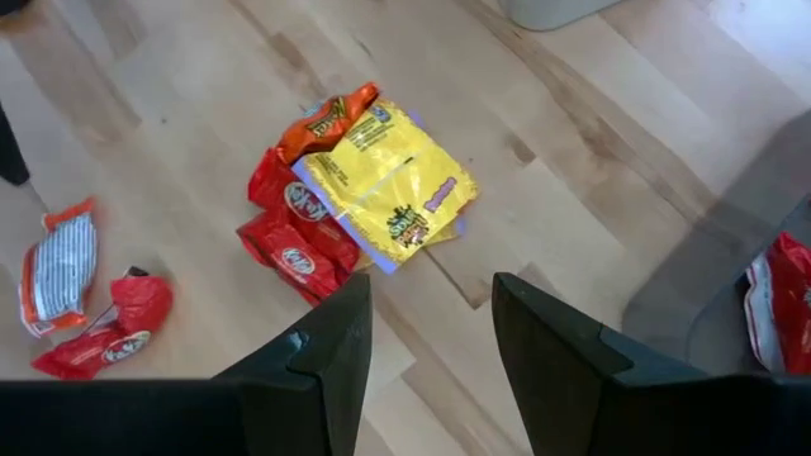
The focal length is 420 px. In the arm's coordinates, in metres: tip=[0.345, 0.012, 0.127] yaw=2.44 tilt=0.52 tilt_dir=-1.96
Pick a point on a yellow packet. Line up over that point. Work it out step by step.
Yellow packet: pixel (393, 188)
Going straight down, the gripper lands at: (462, 289)
Gap right in the picture: about -0.035 m
Gap up in the picture: about 0.055 m
Picture right, in the arm's axes = (cos(yaw), sin(yaw)) = (cos(2.44), sin(2.44)) = (-0.764, 0.645)
Picture up, in the arm's axes = (-sin(yaw), cos(yaw)) = (-0.645, -0.764)
Move = gap right * picture right + gap up * picture up = -0.035 * (-0.764, 0.645) + 0.055 * (-0.645, -0.764) = (-0.009, -0.065) m
New position = tip + move = (0.345, 0.012) + (-0.009, -0.065) = (0.336, -0.053) m
Length of the move = sqrt((-0.009)^2 + (-0.065)^2) = 0.066 m
Lined up to begin with (within 0.02 m)? 0.066 >= 0.02, so no
